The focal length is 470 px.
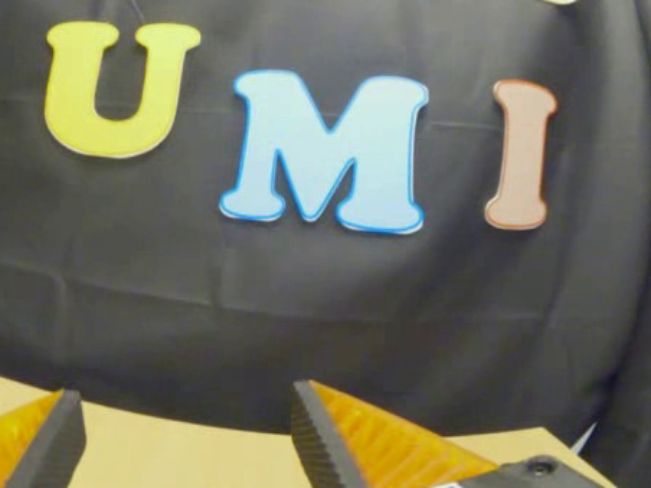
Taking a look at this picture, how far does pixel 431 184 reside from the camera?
870mm

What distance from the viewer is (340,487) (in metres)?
0.10

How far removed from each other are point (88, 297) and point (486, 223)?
800 mm

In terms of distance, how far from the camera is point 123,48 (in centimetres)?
80.7

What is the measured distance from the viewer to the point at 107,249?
81.8cm

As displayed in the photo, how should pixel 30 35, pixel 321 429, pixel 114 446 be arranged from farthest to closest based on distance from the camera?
1. pixel 30 35
2. pixel 114 446
3. pixel 321 429

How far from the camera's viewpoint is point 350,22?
2.793ft

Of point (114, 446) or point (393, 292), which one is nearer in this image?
point (114, 446)

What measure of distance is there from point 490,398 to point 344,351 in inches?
14.25

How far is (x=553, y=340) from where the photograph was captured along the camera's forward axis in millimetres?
913

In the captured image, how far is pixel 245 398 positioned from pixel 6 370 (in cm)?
53.3

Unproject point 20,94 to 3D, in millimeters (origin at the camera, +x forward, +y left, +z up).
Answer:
(787, 646, 366)

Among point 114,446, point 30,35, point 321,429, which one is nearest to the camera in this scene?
point 321,429

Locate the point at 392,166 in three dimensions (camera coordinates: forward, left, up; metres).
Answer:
(0.854, -0.130, 0.159)

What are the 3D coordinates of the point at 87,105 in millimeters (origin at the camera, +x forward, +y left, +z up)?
(802, 473, 318)

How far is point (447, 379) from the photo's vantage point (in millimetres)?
892

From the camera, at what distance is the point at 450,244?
87.7 centimetres

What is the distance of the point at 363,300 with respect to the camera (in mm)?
861

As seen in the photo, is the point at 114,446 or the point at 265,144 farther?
the point at 265,144

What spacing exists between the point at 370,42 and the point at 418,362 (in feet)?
2.35

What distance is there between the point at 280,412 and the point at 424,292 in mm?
374

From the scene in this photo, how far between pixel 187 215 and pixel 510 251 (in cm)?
64.6

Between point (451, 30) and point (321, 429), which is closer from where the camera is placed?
point (321, 429)
